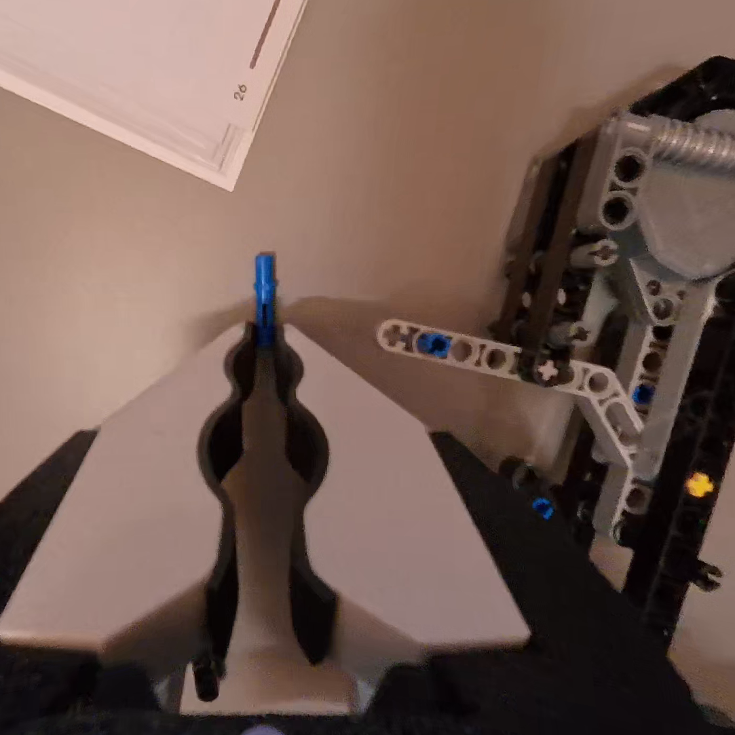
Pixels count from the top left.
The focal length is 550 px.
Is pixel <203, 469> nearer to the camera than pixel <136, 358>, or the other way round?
Pixel <203, 469>.

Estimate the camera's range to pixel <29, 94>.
12.7 centimeters.

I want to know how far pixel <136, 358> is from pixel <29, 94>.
7.2 centimeters.

